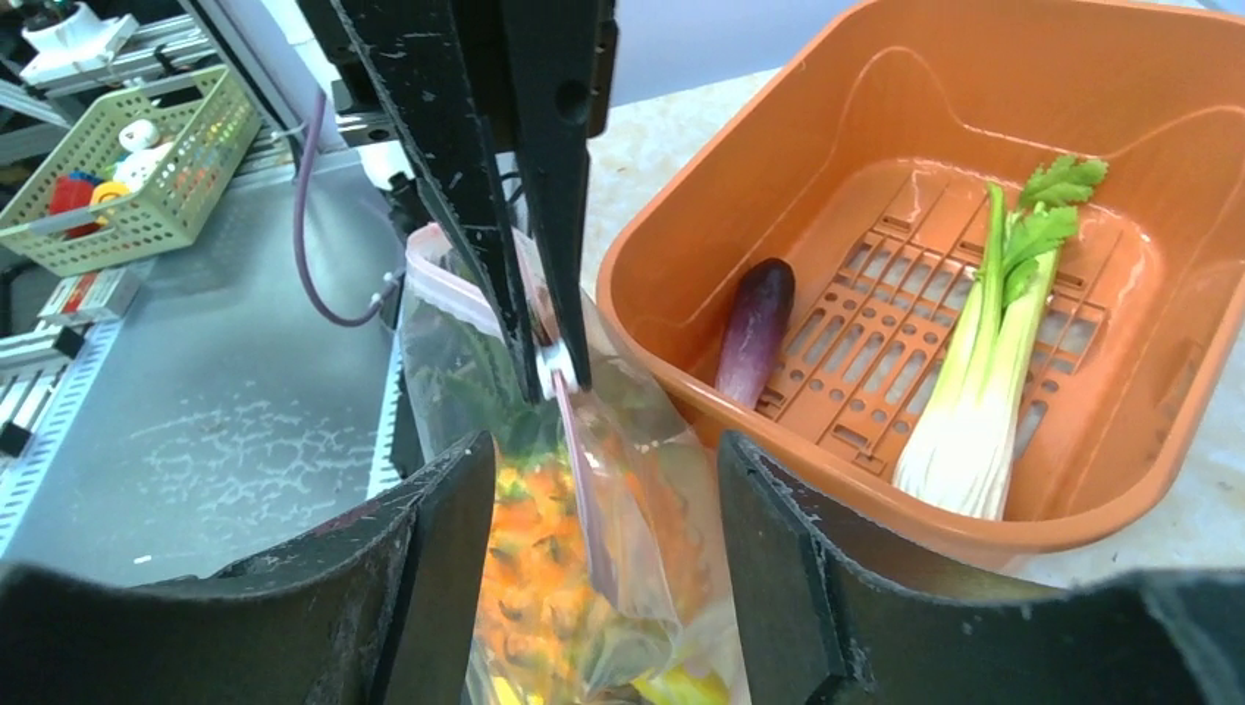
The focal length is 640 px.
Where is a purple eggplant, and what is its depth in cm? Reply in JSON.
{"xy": [755, 332], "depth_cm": 44.6}
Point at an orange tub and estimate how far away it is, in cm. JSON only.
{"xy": [881, 87], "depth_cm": 50.4}
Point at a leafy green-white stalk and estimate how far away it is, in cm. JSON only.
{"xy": [984, 353], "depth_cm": 40.0}
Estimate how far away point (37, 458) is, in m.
0.60
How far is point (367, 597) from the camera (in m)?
0.07
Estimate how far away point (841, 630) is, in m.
0.07
